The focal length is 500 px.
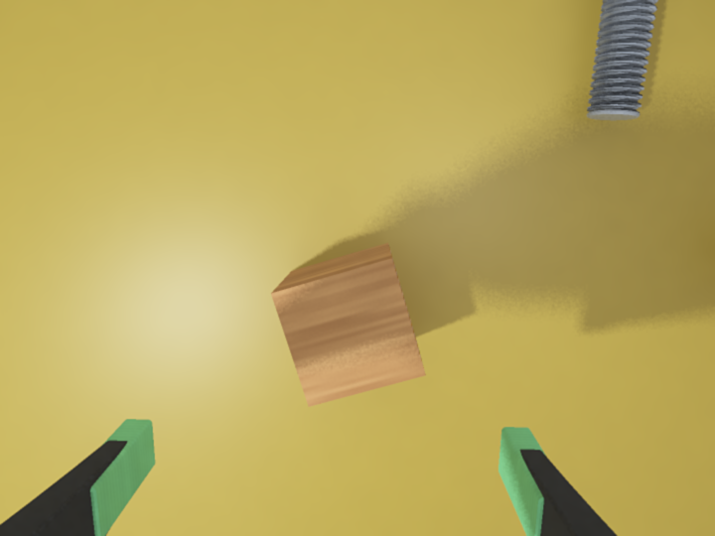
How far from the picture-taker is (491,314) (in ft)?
0.761

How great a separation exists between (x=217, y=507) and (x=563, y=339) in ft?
0.624

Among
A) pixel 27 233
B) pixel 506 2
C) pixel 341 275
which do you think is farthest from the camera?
pixel 27 233

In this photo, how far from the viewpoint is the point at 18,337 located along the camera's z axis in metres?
0.242

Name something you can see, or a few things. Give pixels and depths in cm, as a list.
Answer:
- cube [348, 326]: 18.7 cm
- bolt [621, 59]: 18.9 cm

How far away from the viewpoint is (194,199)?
227 millimetres

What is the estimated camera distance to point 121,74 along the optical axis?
0.219 m

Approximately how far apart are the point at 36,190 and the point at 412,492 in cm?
23.0

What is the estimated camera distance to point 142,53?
21.7 centimetres

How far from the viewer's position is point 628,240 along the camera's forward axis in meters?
0.224

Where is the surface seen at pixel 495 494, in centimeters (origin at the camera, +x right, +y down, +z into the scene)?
(6.8, 11.3, 24.8)

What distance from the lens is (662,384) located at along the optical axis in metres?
0.235

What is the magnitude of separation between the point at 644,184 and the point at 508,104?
0.229 feet

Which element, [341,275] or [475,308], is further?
[475,308]

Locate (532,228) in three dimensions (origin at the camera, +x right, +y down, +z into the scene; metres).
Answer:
(0.079, -0.018, 0.224)

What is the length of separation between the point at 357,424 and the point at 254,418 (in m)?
0.051

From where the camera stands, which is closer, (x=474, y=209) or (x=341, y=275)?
(x=341, y=275)

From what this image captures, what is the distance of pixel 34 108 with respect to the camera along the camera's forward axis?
0.730 feet
